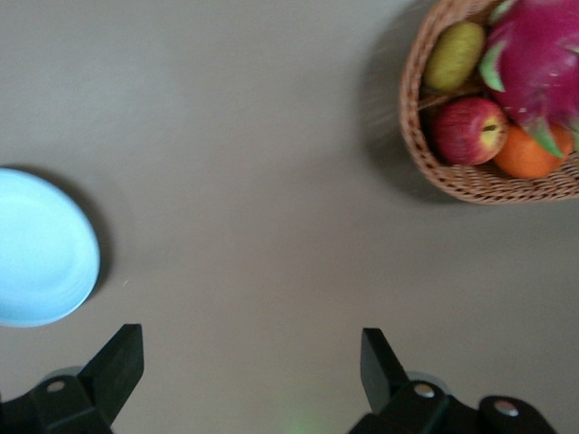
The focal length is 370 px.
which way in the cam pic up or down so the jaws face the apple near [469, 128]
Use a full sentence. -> For pointing at the apple near [469, 128], the required shift in the wrist image is up.
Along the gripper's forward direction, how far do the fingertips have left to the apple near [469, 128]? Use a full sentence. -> Ignoring sideways offset, the apple near [469, 128] is ahead of the fingertips along the gripper's axis by 20.8 cm.
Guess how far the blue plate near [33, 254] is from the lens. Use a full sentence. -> In camera coordinates, the blue plate near [33, 254] has a depth of 45.0 cm.
